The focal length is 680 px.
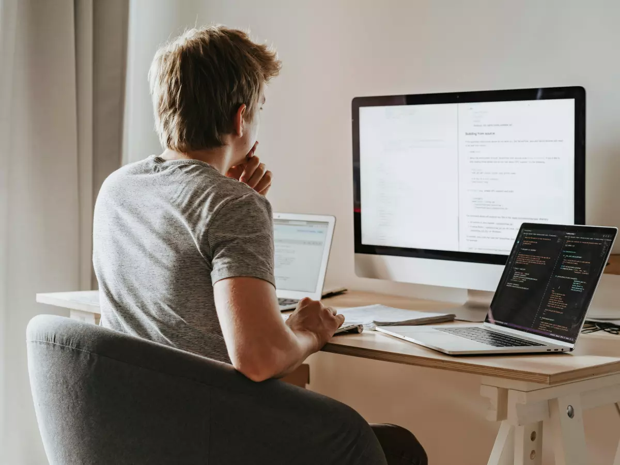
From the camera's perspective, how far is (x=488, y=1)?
5.84 ft

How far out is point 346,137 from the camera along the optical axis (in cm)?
207

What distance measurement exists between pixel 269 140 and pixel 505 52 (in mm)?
820

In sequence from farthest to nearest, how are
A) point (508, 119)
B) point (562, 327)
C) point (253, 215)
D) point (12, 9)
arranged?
point (12, 9)
point (508, 119)
point (562, 327)
point (253, 215)

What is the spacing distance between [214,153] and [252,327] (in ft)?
1.40

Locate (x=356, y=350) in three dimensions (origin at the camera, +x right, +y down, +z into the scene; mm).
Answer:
(83, 213, 1232)

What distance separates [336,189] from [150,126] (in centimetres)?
79

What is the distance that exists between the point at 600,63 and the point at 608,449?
3.02ft

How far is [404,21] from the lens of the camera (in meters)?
1.94

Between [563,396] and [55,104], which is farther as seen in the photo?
[55,104]

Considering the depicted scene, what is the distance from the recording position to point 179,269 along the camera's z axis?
1.02 meters

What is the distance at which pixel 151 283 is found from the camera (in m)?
1.06

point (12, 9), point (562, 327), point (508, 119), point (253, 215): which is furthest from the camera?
point (12, 9)

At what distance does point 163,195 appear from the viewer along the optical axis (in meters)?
1.07

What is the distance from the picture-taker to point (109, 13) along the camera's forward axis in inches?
87.2

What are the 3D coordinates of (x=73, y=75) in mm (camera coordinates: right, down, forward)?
(-720, -478, 2086)

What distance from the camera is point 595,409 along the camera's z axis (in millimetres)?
1654

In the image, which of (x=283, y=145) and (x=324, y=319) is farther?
(x=283, y=145)

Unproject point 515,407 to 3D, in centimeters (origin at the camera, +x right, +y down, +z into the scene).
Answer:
(33, 28, 110)

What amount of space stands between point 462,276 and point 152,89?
808 mm

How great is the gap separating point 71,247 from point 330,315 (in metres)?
1.18

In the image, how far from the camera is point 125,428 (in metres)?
0.84
